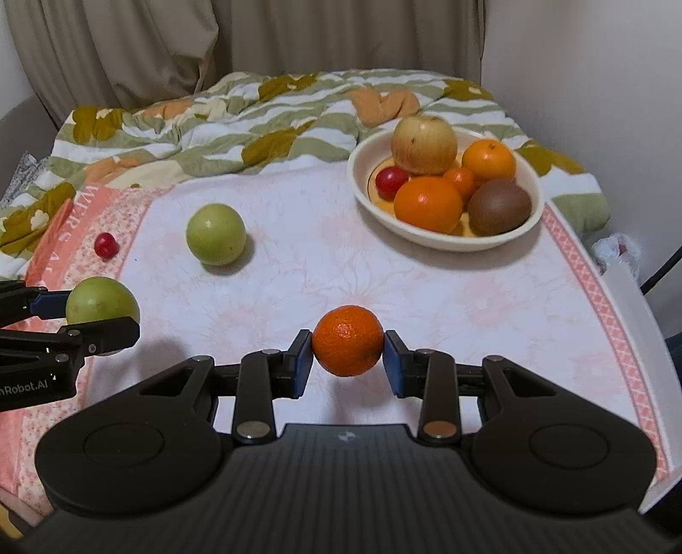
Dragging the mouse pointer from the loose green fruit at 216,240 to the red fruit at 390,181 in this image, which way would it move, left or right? right
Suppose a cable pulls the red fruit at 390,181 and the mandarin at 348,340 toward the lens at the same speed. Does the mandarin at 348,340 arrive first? yes
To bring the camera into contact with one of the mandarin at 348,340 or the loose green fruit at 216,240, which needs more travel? the loose green fruit
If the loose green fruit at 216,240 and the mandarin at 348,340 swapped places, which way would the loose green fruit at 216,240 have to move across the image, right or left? right
